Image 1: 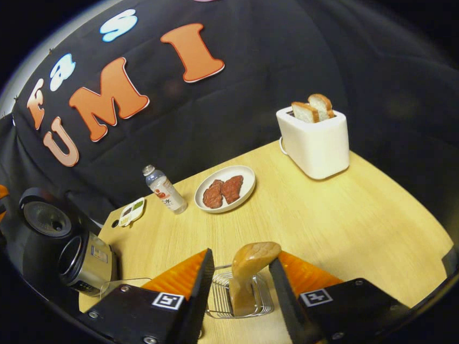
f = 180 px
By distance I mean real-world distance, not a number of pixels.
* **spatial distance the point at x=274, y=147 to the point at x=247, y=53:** 432 millimetres
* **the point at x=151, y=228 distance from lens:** 537 millimetres
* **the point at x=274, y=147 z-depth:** 641 millimetres
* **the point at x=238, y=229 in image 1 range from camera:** 384 millimetres
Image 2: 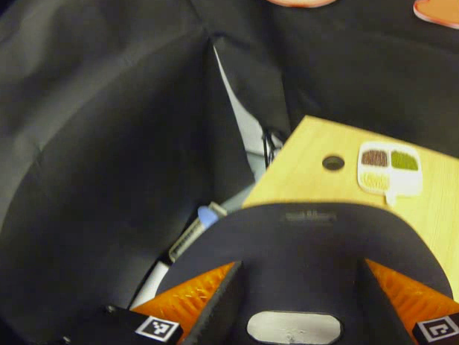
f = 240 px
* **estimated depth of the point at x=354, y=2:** 337 millimetres
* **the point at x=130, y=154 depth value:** 704 millimetres
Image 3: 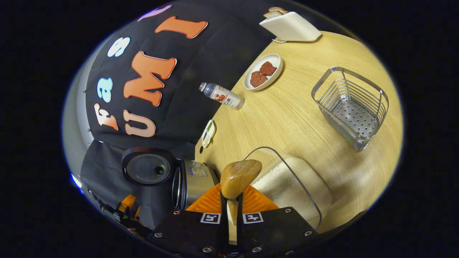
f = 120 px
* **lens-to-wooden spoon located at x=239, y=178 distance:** 91 millimetres
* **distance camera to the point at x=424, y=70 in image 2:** 347 millimetres
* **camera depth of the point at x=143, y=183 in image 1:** 809 millimetres
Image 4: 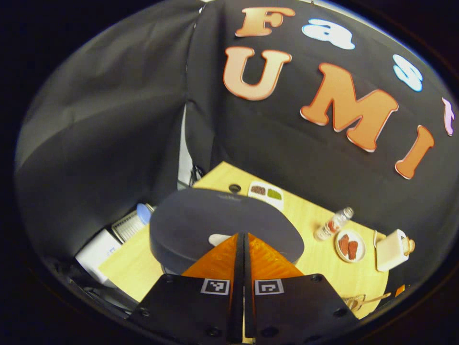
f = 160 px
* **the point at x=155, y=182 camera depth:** 1063 millimetres
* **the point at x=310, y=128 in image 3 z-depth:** 192 millimetres
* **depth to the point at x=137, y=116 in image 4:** 586 millimetres
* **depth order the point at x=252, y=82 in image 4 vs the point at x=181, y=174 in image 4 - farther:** the point at x=181, y=174 in image 4
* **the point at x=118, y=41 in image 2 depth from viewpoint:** 522 millimetres
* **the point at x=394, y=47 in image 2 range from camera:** 365 millimetres
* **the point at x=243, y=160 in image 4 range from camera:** 876 millimetres
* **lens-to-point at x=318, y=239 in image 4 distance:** 461 millimetres
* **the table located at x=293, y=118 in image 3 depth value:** 238 millimetres
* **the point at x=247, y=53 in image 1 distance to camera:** 496 millimetres
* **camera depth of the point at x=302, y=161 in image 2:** 600 millimetres
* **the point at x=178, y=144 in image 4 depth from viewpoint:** 1044 millimetres
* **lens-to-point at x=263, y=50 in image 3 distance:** 487 millimetres
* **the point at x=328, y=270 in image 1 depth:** 206 millimetres
